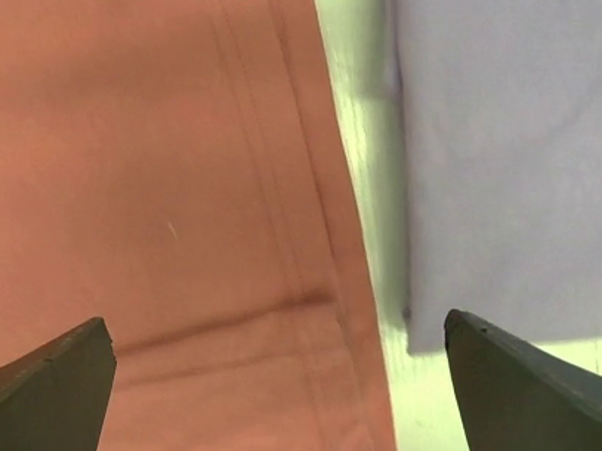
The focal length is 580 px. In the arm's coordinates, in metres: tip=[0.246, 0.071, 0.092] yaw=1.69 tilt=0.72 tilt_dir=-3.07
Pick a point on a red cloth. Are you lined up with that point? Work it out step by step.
Red cloth: at (73, 124)
Where the gripper would land, going straight down: (270, 274)
Gap right in the image ≈ -0.073 m
Gap up in the image ≈ 0.057 m
Image right, in the arm's axes = (cos(yaw), sin(yaw)) = (cos(1.69), sin(1.69)) = (-0.119, 0.993)
Image up, in the arm's axes = (-sin(yaw), cos(yaw)) = (-0.993, -0.119)
Move = gap right · image right + gap up · image up = -0.073 · (-0.119, 0.993) + 0.057 · (-0.993, -0.119) = (-0.048, -0.079) m
Goal = tip + move = (0.246, 0.071) + (-0.048, -0.079) = (0.198, -0.008) m
Length of the move = √((-0.048)² + (-0.079)²) = 0.092 m
Lined up (within 0.02 m)? 0.092 ≥ 0.02, so no
